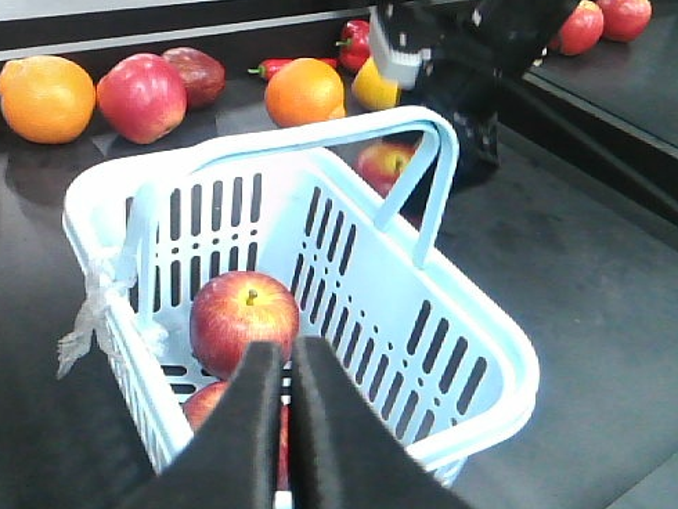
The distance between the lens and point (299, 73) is 75.8 centimetres.
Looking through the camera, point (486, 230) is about 71.6 centimetres away.
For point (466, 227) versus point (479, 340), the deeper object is point (466, 227).
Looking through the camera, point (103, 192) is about 43.2 centimetres away.
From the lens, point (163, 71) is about 70.7 centimetres away.
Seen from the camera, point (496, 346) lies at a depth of 38.0 centimetres.
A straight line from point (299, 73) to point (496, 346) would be 47.2 centimetres long.
